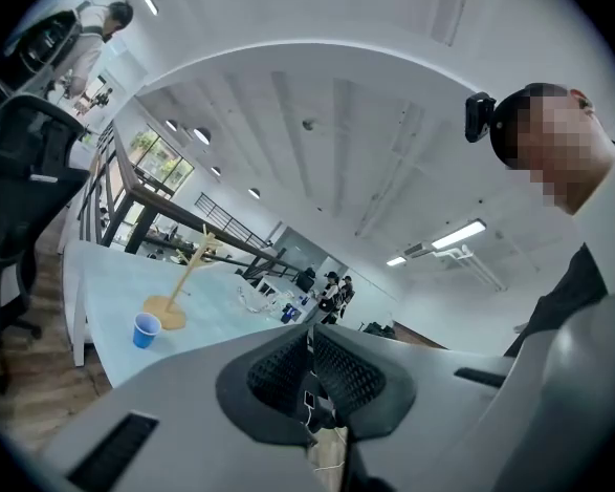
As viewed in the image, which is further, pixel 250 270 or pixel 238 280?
pixel 250 270

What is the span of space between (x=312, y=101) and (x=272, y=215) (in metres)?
4.355

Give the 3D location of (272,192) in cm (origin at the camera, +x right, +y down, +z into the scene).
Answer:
(-144.0, -222.6, 637.1)

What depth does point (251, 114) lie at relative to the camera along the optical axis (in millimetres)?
3425

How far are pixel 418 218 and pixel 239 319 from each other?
4046mm

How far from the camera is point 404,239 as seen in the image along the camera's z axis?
4.403 metres

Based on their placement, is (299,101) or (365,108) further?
(299,101)

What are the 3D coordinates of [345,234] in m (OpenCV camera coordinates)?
(1.459, -0.449, 6.057)

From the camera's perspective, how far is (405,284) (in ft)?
17.709

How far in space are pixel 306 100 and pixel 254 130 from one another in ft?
7.722

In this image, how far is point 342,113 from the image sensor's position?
231.4cm

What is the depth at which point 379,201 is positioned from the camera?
3603 millimetres

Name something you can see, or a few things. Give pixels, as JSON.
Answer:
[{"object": "mug tree", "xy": [165, 313]}]

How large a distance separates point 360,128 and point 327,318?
4.136m

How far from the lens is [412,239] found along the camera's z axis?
4.137 meters

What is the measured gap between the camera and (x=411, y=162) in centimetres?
221.5

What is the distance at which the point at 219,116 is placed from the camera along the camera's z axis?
3.720 meters

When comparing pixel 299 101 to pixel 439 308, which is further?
pixel 439 308
